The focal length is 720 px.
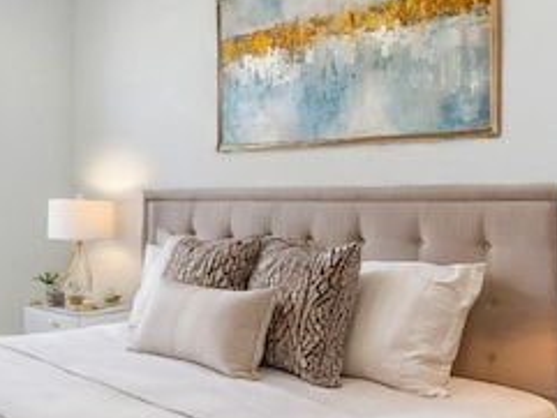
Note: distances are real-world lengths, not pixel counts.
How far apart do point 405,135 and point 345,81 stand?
0.38 metres

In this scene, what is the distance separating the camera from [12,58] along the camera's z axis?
14.5 ft

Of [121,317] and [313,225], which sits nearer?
[313,225]

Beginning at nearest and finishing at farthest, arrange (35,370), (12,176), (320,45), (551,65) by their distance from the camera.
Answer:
1. (35,370)
2. (551,65)
3. (320,45)
4. (12,176)

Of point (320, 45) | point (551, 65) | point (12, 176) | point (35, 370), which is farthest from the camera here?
point (12, 176)

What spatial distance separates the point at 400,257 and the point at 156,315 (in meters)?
0.98

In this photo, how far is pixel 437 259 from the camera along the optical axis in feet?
9.53

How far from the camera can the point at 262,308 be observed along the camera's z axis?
8.39ft

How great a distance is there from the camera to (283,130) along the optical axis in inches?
138

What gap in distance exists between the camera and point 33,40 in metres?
4.52

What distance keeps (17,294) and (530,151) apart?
3138mm

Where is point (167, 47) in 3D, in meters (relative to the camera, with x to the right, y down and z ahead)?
(-0.64, -0.92, 4.05)

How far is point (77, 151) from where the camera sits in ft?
15.5

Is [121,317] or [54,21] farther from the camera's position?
[54,21]

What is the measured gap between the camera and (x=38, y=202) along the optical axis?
180 inches

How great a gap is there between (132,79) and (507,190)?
7.65 ft

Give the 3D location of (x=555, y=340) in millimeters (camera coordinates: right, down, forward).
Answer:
(870, 431, 2686)

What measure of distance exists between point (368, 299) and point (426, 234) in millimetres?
422

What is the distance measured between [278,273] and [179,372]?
1.77ft

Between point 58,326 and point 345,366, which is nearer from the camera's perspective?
point 345,366

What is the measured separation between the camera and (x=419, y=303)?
2602mm

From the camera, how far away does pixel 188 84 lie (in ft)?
12.9

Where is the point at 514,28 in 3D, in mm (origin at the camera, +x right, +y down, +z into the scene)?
(801, -647, 2845)
